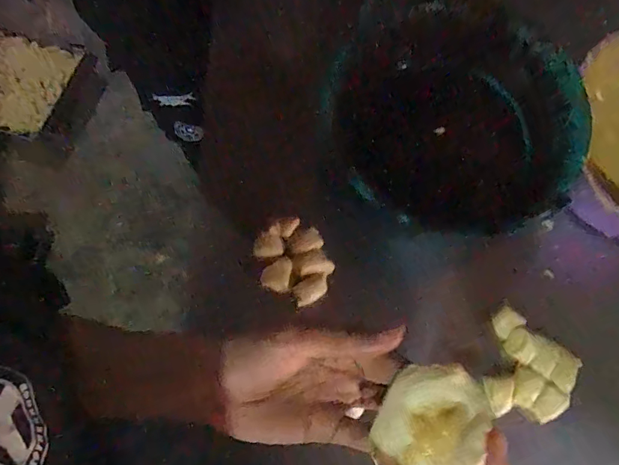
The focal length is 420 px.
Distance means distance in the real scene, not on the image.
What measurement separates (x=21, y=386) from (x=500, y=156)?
527mm

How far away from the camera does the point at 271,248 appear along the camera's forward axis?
1.824 feet

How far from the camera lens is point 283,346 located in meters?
0.241

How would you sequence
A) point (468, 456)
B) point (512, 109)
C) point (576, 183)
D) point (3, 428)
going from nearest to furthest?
point (468, 456), point (3, 428), point (512, 109), point (576, 183)

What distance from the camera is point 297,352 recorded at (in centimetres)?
24.1

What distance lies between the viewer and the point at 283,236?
55.1cm

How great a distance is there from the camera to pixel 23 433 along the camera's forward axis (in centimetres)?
25.2

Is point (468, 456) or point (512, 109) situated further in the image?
point (512, 109)

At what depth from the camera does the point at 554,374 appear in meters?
0.512

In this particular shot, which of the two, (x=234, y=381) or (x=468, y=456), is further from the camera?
(x=234, y=381)

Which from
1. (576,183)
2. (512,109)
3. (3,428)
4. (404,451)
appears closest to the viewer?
(404,451)

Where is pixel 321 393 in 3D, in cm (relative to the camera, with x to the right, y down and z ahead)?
(0.8, 10.8, 28.0)

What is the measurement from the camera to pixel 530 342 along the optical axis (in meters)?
0.520

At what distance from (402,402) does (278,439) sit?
9.4cm

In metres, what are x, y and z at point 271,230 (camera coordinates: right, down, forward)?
(-0.049, -0.002, 0.548)

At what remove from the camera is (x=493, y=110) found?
1.574 feet

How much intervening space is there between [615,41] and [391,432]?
1.886ft

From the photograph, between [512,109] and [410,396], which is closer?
[410,396]

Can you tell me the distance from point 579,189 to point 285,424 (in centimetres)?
47.7

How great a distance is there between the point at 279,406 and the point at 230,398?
3.2 centimetres

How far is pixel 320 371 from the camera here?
0.278 metres

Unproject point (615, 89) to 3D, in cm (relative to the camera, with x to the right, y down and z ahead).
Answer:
(40.7, -19.0, 56.8)

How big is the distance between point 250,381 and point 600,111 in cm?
60.8
